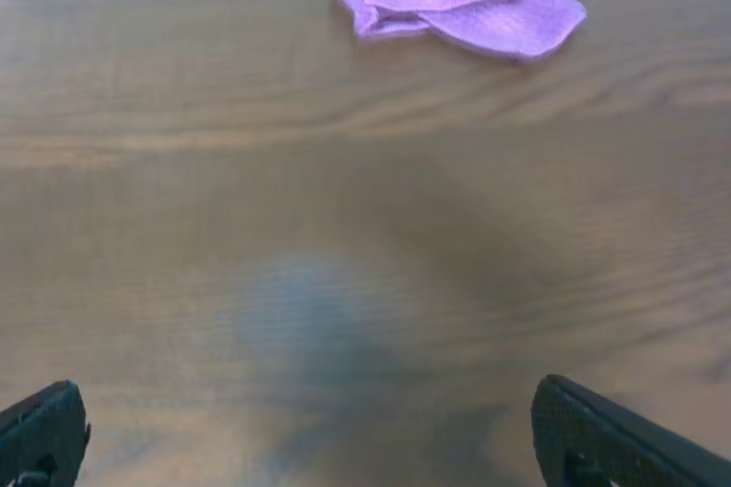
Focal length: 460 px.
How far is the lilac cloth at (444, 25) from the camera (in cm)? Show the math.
True span ~ 16.6 cm
Edge pixels: (354, 25), (576, 25)
Span in pixels = 576 - 354 = 222 px
Distance from the camera = focal length * true span / span in pixels = 460 * 16.6 / 222 = 34.4 cm
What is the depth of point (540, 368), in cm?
21.9
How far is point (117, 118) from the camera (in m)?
0.334
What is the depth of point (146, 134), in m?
0.323
